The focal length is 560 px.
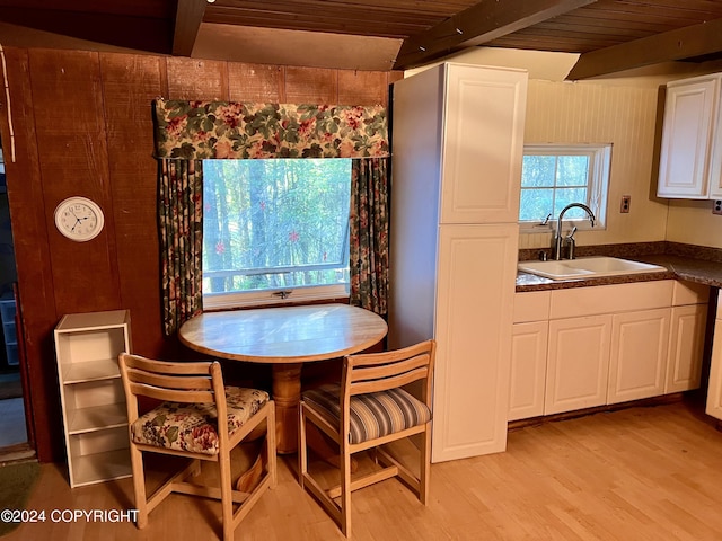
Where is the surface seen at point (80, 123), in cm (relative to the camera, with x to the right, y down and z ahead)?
(-128, -67, 257)

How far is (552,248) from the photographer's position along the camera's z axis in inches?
140

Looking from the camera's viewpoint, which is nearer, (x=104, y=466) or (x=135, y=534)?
(x=135, y=534)

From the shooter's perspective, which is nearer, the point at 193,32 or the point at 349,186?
the point at 193,32

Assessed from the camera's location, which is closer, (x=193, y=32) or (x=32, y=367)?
(x=193, y=32)

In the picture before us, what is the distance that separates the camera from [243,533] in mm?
2248

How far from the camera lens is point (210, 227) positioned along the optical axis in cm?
289

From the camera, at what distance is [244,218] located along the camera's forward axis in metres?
2.93

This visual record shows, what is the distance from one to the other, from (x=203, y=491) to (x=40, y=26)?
6.89 feet

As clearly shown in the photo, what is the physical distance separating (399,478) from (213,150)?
70.2 inches

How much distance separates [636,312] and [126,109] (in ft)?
9.37

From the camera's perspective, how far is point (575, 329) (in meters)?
3.01

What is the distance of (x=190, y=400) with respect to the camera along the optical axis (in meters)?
2.09

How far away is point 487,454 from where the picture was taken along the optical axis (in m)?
2.87

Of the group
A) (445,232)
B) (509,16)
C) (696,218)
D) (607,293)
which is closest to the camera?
(509,16)

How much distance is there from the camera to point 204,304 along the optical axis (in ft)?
9.61

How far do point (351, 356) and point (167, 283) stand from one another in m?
1.13

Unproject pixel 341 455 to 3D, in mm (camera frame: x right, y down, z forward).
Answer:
(-78, 733, 2225)

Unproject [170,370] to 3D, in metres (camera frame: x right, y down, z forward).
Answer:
(-0.70, 0.37, 2.08)

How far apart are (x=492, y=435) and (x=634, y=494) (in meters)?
0.67

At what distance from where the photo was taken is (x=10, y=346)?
4184 mm

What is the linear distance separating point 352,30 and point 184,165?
1.03 meters

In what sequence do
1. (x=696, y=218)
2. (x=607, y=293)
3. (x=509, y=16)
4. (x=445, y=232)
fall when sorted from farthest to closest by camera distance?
(x=696, y=218) > (x=607, y=293) > (x=445, y=232) > (x=509, y=16)
